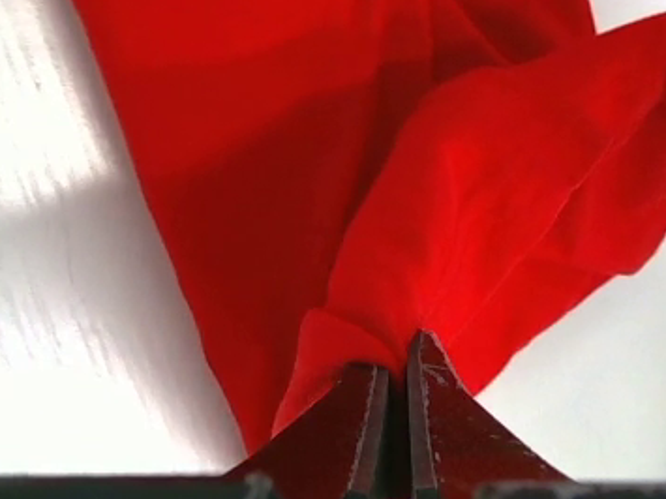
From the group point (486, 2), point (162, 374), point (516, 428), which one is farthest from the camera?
point (516, 428)

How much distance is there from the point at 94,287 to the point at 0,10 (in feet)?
0.25

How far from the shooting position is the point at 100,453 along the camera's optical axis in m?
0.22

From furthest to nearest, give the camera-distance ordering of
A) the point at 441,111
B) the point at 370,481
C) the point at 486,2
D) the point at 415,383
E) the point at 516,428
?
the point at 516,428 > the point at 486,2 > the point at 441,111 > the point at 415,383 > the point at 370,481

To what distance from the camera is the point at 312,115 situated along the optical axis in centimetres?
23.0

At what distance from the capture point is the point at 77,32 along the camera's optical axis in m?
0.20

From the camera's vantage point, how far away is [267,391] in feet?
0.77

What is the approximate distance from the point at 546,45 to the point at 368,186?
0.09 metres

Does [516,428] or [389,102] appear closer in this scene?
[389,102]

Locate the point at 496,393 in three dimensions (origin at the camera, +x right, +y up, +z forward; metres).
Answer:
(0.074, -0.065, 0.325)

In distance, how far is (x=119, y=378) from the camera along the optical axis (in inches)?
8.81

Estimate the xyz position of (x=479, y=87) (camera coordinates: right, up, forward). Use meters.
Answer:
(0.041, 0.045, 0.204)

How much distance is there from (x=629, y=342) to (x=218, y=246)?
10.14 inches

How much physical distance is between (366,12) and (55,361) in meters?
0.14

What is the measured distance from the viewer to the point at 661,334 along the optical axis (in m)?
0.40

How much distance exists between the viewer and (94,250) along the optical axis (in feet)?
0.70

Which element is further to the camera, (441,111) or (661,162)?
(661,162)

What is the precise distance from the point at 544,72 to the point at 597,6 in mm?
138

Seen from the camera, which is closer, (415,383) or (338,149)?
(415,383)

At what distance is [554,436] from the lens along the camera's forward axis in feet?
1.18

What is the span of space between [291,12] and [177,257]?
8.0cm

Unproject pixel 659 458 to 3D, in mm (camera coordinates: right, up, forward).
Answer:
(199, -128, 428)

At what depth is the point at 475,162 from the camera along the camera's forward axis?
0.19m
